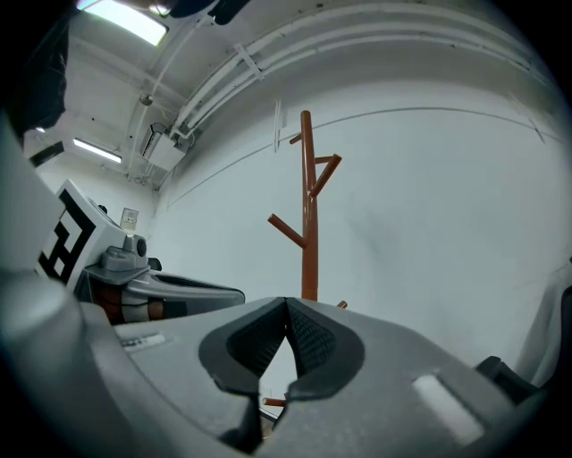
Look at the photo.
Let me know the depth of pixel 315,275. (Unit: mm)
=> approximately 242mm
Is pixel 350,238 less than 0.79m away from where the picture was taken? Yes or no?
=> yes
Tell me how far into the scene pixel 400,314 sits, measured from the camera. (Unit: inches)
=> approximately 15.0in
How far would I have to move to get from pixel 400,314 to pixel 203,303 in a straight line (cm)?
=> approximately 65.3cm
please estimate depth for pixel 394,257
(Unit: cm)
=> approximately 44.9cm
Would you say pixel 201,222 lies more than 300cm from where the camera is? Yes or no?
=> no
